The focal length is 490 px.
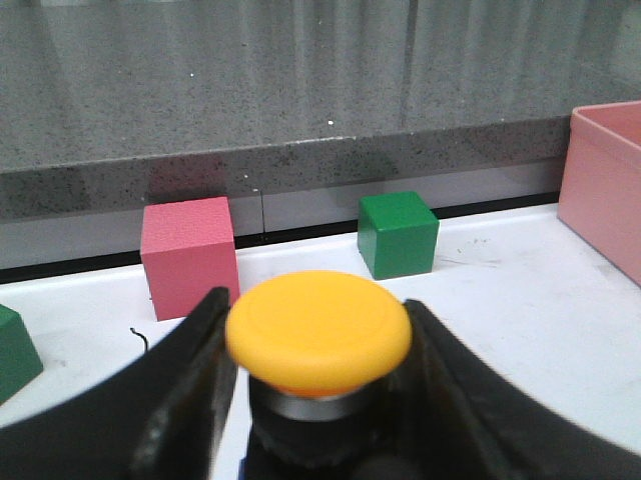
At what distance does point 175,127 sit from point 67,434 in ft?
1.182

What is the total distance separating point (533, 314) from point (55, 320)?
1.099 ft

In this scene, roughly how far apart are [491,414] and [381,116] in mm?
367

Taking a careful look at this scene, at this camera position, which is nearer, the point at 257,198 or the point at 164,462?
the point at 164,462

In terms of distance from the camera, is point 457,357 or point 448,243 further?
point 448,243

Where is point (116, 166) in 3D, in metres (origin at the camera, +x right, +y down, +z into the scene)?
(-0.145, -0.036, 0.351)

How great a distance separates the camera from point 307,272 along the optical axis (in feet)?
0.390

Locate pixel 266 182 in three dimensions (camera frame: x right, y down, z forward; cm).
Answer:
(-4.3, -2.8, 38.6)

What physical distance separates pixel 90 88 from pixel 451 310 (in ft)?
1.268

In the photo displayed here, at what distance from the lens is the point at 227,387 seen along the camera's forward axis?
0.354 feet

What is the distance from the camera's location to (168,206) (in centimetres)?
35.8

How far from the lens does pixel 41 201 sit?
13.91 inches

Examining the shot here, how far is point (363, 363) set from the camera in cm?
9.1

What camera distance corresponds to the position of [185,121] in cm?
40.7

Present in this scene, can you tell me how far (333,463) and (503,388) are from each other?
39mm

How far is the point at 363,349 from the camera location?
9.3 centimetres

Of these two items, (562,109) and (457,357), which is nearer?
(457,357)

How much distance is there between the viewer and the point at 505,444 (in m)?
0.065

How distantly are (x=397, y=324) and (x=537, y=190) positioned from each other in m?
0.410

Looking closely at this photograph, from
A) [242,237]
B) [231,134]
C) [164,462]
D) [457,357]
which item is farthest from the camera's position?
[242,237]

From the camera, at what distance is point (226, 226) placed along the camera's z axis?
33.6 centimetres

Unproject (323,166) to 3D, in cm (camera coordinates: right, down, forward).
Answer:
(0.1, -4.1, 39.0)

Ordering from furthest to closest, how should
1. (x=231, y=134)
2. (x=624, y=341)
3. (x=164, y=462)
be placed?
(x=231, y=134) → (x=624, y=341) → (x=164, y=462)
